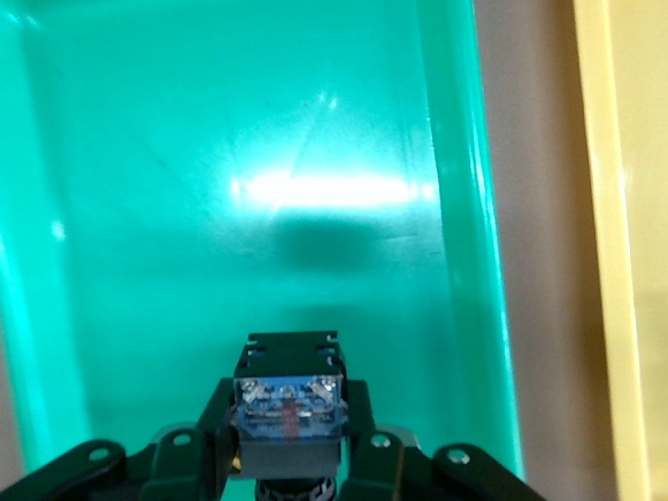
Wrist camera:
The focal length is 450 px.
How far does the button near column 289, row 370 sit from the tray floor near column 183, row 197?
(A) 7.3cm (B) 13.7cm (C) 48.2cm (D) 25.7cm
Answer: (B)
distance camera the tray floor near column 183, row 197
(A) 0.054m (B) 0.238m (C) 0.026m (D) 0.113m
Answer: (B)
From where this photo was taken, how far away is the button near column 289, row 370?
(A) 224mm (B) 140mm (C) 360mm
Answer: (B)
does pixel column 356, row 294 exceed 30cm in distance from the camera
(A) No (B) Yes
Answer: (A)
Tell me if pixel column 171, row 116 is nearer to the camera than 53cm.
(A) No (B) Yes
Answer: (B)
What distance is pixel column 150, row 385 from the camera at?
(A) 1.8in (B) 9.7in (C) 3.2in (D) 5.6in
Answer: (B)
